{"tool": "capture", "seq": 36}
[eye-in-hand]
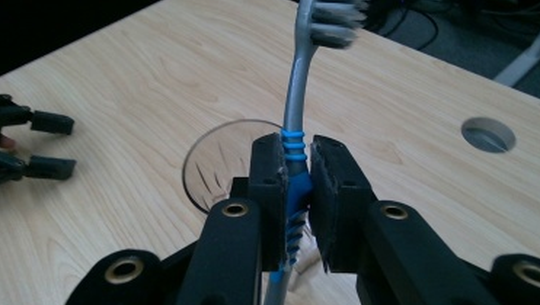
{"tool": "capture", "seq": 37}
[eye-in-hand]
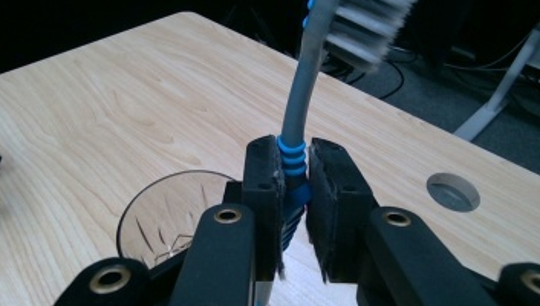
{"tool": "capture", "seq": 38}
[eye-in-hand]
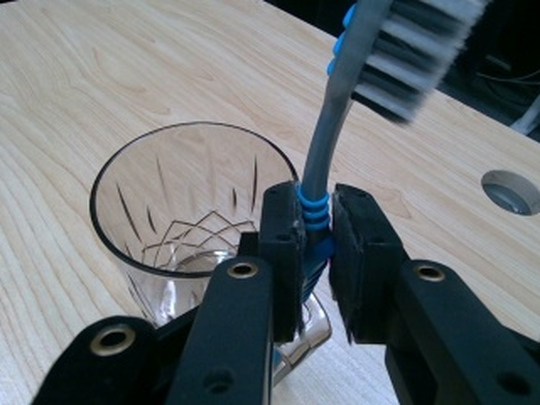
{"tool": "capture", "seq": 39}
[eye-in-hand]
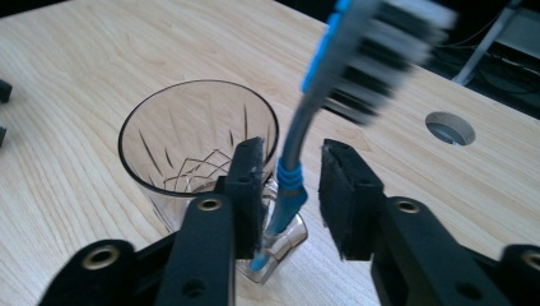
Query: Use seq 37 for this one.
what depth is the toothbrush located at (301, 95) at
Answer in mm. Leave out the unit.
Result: 87
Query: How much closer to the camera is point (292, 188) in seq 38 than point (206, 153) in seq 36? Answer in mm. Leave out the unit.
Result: 116
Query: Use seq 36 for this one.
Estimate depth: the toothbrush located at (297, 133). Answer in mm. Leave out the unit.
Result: 97
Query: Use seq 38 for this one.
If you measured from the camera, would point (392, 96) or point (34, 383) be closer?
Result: point (392, 96)
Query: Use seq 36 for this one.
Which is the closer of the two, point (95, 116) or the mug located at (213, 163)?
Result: mug located at (213, 163)
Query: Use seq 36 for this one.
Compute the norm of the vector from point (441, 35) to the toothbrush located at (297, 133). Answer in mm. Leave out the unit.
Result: 1790
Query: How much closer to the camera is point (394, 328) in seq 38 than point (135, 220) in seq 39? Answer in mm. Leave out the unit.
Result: 134
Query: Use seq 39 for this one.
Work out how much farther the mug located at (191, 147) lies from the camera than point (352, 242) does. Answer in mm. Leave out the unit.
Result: 111
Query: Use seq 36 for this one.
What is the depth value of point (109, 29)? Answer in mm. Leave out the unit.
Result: 519
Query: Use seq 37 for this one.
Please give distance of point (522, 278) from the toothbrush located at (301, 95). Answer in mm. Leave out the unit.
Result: 59
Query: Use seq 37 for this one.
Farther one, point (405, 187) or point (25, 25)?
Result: point (25, 25)
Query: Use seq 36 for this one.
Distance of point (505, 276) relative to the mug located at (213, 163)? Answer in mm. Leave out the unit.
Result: 191
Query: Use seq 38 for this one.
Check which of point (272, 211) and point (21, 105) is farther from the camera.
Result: point (21, 105)
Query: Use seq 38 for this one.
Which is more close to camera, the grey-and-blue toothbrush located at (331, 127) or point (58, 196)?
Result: grey-and-blue toothbrush located at (331, 127)
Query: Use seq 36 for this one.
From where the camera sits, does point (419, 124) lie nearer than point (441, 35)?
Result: Yes.
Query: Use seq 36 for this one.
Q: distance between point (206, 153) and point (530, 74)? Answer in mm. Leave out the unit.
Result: 1654
